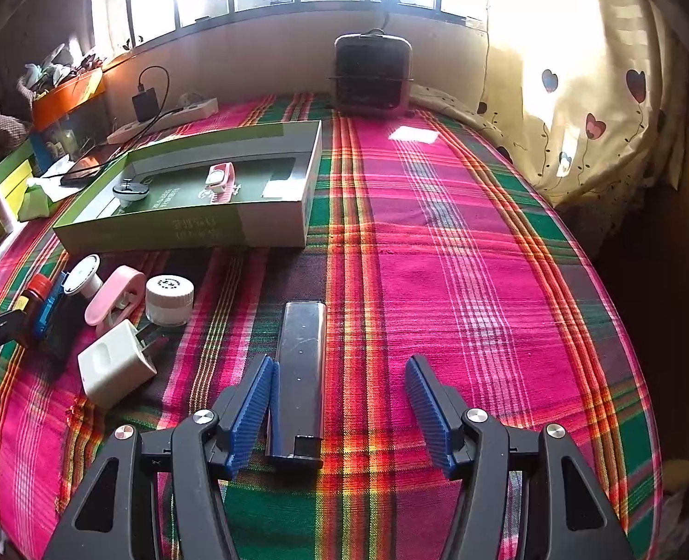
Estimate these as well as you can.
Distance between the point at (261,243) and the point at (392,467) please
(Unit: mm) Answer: 146 mm
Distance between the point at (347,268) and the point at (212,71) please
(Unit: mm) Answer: 609 mm
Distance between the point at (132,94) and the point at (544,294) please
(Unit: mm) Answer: 872 mm
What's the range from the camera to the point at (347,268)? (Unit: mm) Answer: 167 mm
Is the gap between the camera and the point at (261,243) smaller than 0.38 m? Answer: yes
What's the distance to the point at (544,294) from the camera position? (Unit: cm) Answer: 15.6 cm
